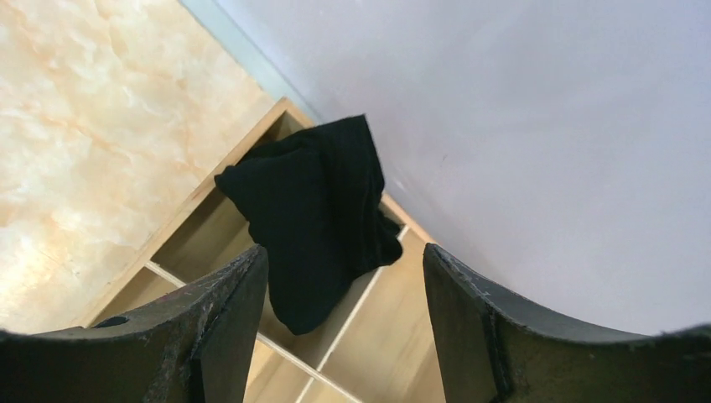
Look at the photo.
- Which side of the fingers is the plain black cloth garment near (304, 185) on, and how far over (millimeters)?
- left: 23 millimeters
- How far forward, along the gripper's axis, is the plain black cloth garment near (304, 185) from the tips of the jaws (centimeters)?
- about 5.2 centimeters
